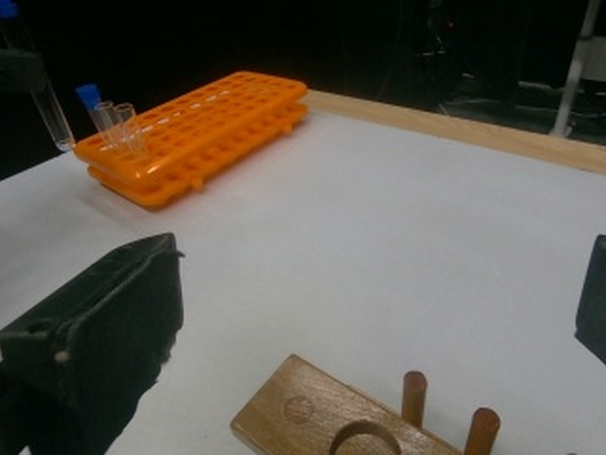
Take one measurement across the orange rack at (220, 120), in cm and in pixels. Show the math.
True size: about 24.8 cm
Opposite edges: (100, 183), (306, 91)
Apparent size = sqrt((306 - 100)^2 + (183 - 91)^2) = 226 px
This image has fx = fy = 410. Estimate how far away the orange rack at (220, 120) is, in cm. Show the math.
Distance from the camera = focal length * true size / apparent size = 410 * 24.8 / 226 = 45.0 cm
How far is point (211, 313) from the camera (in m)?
0.293
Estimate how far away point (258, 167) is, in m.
0.445
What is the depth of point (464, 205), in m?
0.365
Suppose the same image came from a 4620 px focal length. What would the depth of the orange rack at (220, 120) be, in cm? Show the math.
Distance from the camera = focal length * true size / apparent size = 4620 * 24.8 / 226 = 507.0 cm
